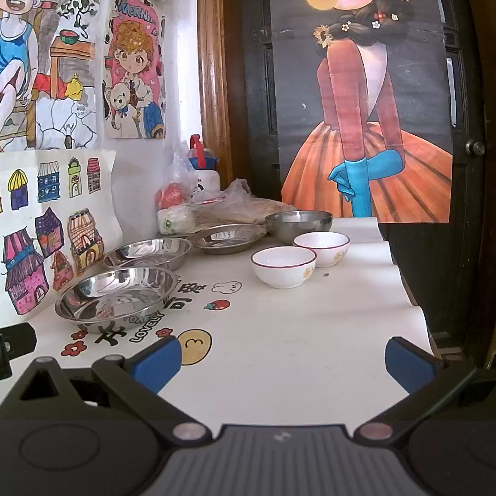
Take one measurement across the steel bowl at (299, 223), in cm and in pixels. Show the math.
Actual size ≈ 11.9 cm
Opposite edges: (267, 228), (331, 226)
Apparent size = √((331 − 267)² + (228 − 226)²) = 64 px
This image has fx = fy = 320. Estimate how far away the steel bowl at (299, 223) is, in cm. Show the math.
Depth = focal length × actual size ÷ apparent size = 320 × 11.9 ÷ 64 = 59.5 cm
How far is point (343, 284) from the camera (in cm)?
42.3
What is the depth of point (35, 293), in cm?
35.9
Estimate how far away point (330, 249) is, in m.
0.460
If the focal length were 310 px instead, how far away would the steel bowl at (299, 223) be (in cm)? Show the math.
Depth = focal length × actual size ÷ apparent size = 310 × 11.9 ÷ 64 = 57.6 cm
